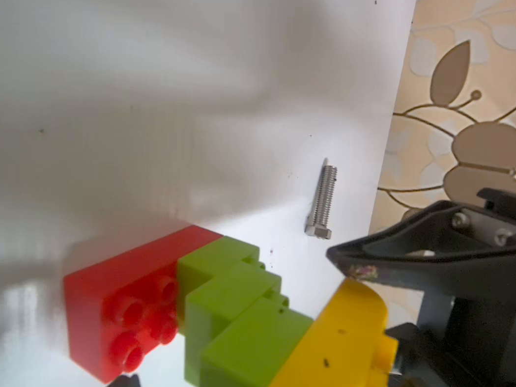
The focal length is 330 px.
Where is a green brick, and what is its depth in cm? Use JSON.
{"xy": [246, 355], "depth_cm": 8.2}
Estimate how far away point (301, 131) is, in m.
0.242
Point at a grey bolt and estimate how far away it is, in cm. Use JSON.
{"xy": [315, 228], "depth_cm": 29.3}
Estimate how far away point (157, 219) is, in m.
0.136
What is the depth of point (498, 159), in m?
0.578
